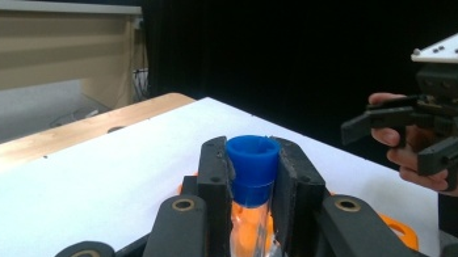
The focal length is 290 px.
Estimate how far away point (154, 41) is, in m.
1.449
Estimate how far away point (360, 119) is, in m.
0.326
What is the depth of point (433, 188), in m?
0.315
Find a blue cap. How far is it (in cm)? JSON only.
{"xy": [252, 160], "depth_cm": 9.1}
